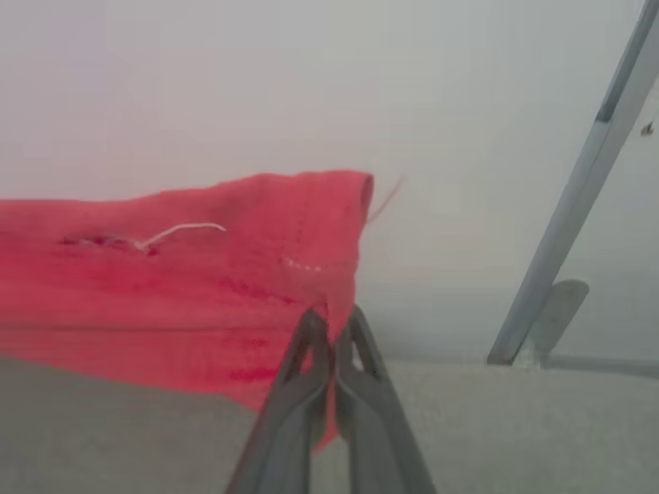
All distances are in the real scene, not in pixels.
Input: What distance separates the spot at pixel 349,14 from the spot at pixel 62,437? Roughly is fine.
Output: 34 centimetres
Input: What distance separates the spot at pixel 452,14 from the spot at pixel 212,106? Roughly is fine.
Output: 19 centimetres
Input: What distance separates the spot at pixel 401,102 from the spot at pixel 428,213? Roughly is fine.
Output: 12 centimetres
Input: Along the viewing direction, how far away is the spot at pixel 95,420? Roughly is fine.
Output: 27 centimetres
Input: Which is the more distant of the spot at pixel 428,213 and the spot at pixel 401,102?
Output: The spot at pixel 428,213
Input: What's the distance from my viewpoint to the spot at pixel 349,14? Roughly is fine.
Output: 29 centimetres
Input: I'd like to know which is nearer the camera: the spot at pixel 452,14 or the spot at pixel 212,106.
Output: The spot at pixel 452,14
